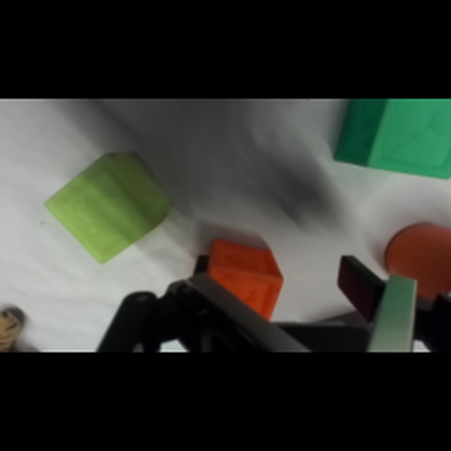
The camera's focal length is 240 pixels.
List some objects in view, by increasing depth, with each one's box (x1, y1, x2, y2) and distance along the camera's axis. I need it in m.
- green block: [334, 99, 451, 179]; 0.143 m
- green block: [46, 153, 171, 264]; 0.158 m
- orange block: [207, 240, 284, 320]; 0.174 m
- orange cylinder: [385, 223, 451, 300]; 0.189 m
- brown striped object: [0, 312, 22, 352]; 0.227 m

